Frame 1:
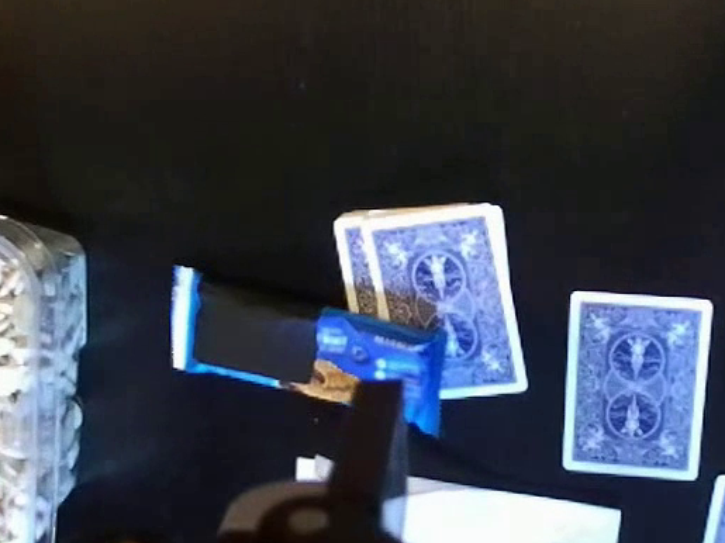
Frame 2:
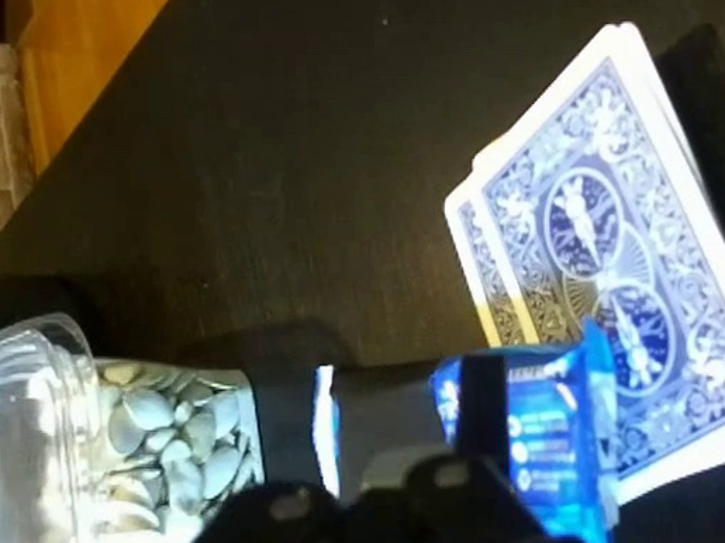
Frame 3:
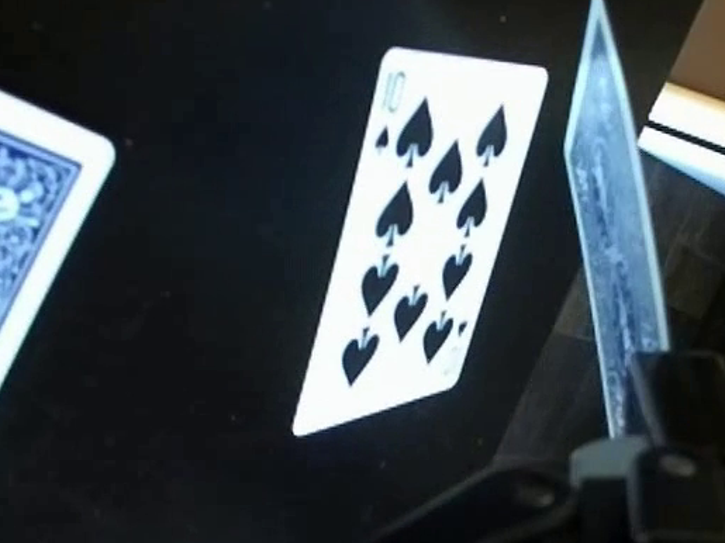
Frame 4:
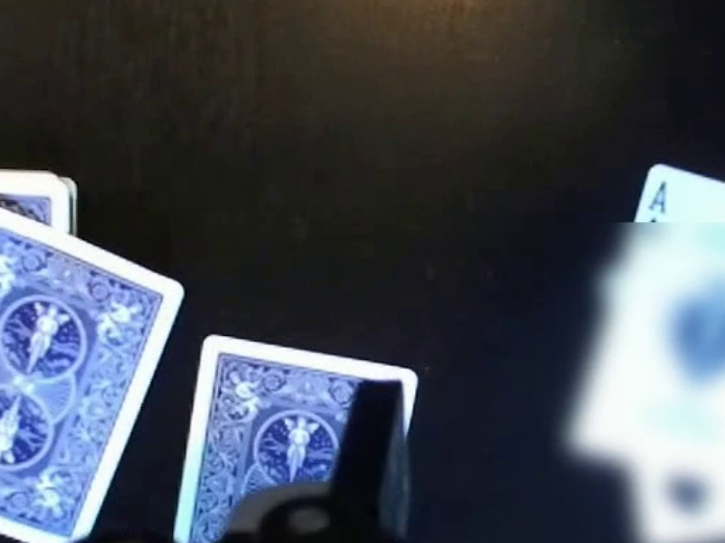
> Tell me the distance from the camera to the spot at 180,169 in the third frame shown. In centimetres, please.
approx. 18.6 cm
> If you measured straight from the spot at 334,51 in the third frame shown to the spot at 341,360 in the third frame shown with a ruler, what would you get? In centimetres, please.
approx. 7.5 cm
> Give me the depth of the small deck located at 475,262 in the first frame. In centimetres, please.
approx. 46.9 cm
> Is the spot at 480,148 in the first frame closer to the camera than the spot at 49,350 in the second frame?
no
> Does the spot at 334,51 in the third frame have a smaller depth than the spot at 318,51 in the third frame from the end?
yes
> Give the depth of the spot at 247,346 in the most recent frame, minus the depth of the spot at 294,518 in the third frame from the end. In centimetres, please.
20.1 cm
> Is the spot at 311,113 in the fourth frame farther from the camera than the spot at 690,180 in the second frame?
yes
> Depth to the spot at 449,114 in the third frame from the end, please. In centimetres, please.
approx. 28.5 cm
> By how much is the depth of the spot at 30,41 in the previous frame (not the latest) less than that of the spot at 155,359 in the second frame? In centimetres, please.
29.3 cm
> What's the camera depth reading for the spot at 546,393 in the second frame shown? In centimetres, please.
approx. 22.4 cm
